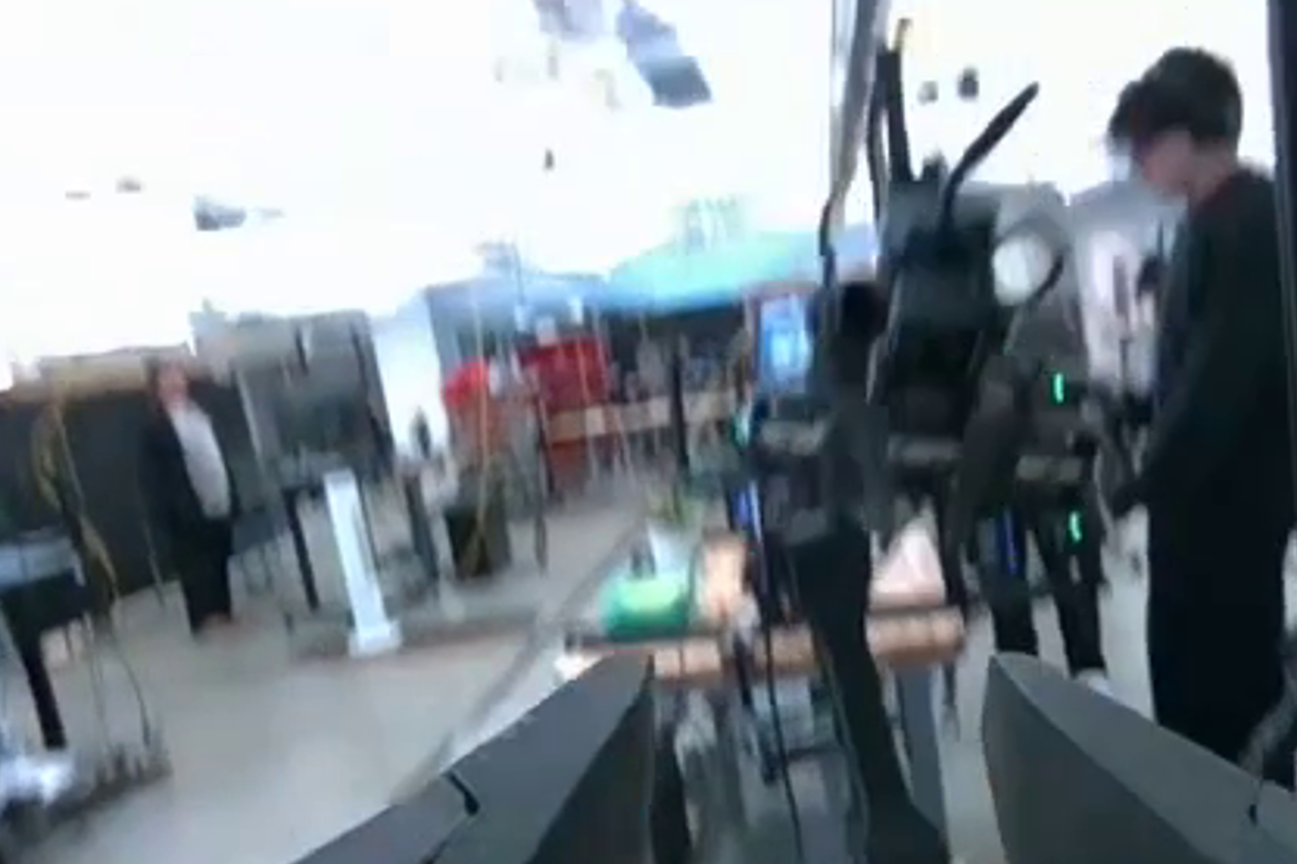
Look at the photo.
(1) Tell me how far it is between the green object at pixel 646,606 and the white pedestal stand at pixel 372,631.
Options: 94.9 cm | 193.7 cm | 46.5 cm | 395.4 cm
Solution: 395.4 cm
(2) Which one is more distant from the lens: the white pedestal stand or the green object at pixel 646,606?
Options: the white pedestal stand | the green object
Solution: the white pedestal stand
